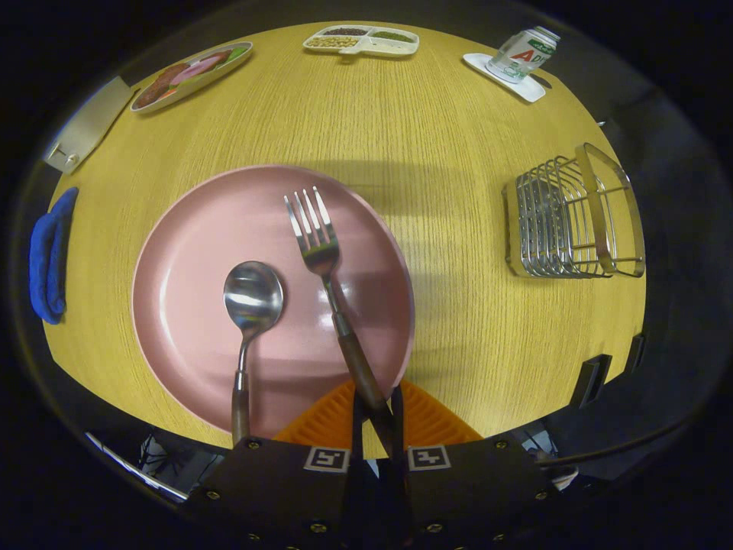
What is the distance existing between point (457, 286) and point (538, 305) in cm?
9.0

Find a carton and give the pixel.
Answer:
(524,53)

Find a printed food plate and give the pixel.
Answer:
(192,74)

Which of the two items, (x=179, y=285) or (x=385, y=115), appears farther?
(x=385, y=115)

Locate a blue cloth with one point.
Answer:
(50, 257)

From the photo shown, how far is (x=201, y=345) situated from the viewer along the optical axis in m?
0.139

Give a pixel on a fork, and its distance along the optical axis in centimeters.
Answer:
(323, 252), 15.1 centimeters

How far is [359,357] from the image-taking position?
0.434 ft

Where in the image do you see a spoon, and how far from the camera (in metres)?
(253, 299), 0.145 metres

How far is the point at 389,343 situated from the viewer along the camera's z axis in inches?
5.77

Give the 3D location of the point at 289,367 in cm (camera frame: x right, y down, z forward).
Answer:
(-5.1, 6.8, 14.6)

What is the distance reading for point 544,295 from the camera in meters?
0.188

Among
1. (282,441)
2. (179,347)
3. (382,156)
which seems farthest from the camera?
(382,156)

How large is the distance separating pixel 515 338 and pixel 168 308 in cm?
27.5

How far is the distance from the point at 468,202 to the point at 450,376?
6.34 inches

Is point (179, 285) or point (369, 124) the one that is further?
point (369, 124)

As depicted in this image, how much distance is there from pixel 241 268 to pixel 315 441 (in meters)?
0.121

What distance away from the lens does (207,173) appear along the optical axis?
16.1 cm

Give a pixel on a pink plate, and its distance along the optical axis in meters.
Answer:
(192, 305), 0.141 meters

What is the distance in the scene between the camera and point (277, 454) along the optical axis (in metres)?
0.059

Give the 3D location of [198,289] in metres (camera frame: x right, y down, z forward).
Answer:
(-0.114, 0.010, 0.143)

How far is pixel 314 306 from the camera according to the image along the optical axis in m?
0.153

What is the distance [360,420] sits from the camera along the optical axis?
9.4 centimetres
